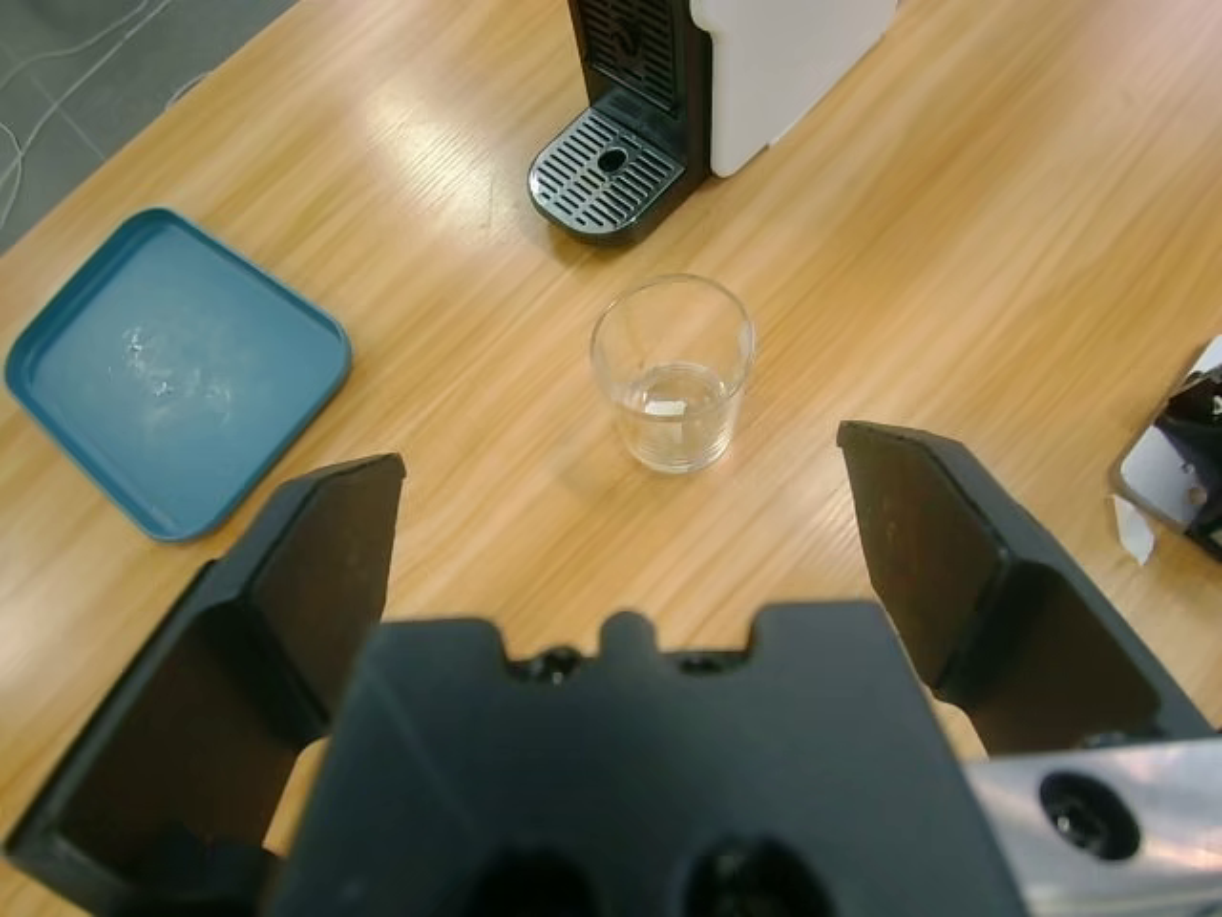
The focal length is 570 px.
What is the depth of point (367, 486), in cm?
10.6
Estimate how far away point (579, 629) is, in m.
0.30
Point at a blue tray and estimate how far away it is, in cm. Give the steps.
Pixel: (176, 367)
Opposite edges: (84, 470), (260, 271)
Apparent size = sqrt((260 - 84)^2 + (470 - 271)^2) = 266 px
Actual size: about 17.1 cm
Depth = focal length * actual size / apparent size = 570 * 17.1 / 266 = 36.6 cm
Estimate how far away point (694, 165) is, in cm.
34.4
